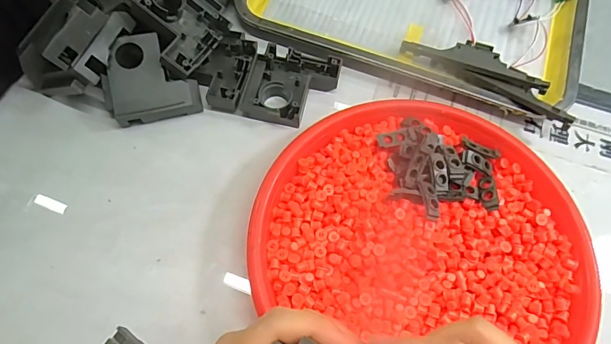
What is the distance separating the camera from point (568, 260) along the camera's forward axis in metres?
0.315

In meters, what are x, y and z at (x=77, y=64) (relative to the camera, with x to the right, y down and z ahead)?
(-0.189, -0.089, 0.344)

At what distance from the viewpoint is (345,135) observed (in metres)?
0.364

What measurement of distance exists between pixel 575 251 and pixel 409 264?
5.02 inches

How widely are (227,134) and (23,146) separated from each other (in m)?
0.178

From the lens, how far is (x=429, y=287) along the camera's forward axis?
0.309m

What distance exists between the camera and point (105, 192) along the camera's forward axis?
35.2 centimetres

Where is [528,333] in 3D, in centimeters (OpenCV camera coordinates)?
(15.7, 11.3, 29.3)

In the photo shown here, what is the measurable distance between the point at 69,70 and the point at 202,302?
220mm

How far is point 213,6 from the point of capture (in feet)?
1.292

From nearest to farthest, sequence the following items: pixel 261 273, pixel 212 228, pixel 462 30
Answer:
pixel 261 273, pixel 212 228, pixel 462 30

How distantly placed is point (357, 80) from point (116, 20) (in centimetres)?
22.8

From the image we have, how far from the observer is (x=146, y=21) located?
0.368 metres

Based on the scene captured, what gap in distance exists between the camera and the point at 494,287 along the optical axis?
30.9cm

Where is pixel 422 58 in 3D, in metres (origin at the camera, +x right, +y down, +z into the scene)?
(0.120, -0.116, 0.424)

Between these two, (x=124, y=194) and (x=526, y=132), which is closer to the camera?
(x=124, y=194)

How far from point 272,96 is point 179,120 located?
0.294 feet

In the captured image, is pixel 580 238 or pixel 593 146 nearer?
pixel 580 238

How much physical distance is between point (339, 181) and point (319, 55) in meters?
0.141

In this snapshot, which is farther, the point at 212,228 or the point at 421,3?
the point at 421,3

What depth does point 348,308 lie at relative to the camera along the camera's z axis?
301 millimetres

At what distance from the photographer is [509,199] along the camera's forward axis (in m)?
0.343

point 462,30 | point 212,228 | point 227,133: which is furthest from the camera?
point 462,30
